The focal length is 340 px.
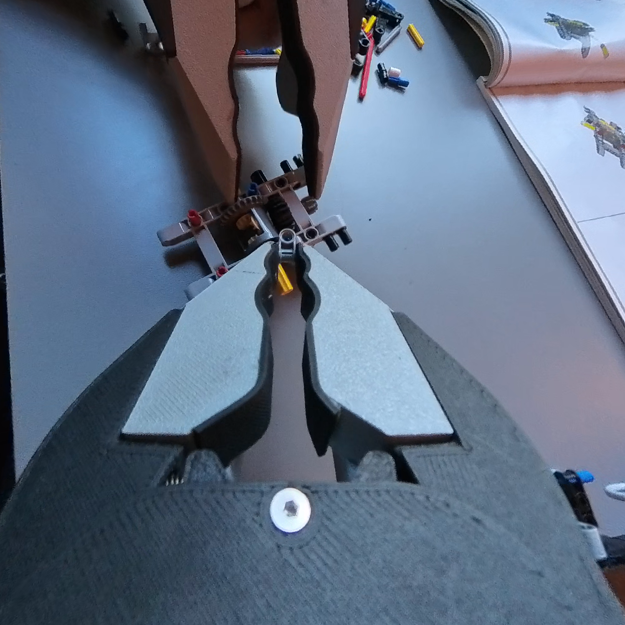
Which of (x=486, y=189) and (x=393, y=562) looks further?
(x=486, y=189)

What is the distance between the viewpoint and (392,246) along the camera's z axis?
0.21 metres

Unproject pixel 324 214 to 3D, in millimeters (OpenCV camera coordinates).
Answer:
(7, -60, 199)

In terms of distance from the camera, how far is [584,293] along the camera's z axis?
0.770 feet

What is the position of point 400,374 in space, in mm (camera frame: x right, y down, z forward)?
(20, 14, 80)

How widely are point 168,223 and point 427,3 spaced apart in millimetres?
312

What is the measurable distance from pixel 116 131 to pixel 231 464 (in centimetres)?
19.0

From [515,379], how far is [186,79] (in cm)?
22.3

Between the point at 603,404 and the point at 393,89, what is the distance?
0.25m

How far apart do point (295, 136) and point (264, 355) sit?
179 millimetres

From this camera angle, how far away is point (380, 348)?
0.09m

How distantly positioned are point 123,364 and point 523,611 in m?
0.08

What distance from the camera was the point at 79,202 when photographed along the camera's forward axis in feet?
0.54

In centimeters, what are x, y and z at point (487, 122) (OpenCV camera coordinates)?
(13.5, -14.9, 25.9)

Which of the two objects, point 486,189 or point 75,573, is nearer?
point 75,573

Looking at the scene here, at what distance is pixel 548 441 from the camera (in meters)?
0.20

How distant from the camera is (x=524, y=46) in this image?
0.813 feet

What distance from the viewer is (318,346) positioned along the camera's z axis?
8.6 centimetres

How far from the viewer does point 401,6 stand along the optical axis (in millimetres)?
273

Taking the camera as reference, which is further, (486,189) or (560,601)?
(486,189)

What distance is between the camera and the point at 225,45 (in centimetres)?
12.1
